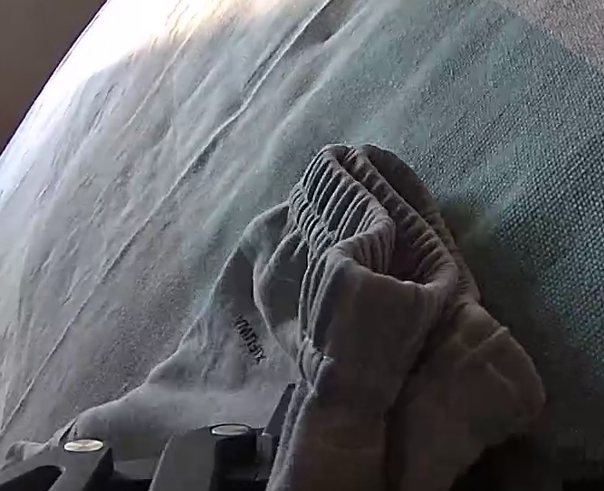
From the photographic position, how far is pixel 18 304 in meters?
0.538

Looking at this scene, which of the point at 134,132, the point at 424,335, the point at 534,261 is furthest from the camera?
the point at 134,132

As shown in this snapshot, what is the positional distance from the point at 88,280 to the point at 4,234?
435 millimetres

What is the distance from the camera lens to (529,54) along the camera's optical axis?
0.586 ft

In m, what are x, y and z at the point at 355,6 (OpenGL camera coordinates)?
(0.023, 0.110, -0.297)

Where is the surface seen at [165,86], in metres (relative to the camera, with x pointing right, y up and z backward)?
(-0.105, 0.120, -0.498)

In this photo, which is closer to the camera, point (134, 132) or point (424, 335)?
point (424, 335)

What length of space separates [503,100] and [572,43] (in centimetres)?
2.5

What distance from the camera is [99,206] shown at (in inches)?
18.44

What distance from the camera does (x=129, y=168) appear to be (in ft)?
1.495

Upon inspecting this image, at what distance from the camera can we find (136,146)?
0.473m

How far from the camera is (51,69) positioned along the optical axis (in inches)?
97.99

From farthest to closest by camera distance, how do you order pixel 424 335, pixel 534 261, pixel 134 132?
1. pixel 134 132
2. pixel 534 261
3. pixel 424 335

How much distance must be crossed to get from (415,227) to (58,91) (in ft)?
3.667

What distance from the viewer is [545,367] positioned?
128mm

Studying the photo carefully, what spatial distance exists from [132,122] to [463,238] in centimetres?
40.6

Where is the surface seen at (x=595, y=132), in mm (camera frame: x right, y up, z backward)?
(68, 26, -145)

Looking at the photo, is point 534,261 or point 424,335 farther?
point 534,261

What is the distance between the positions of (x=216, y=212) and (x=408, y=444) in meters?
0.218

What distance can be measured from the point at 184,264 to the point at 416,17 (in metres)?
0.145

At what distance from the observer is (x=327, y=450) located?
3.61 inches

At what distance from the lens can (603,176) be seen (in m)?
0.138
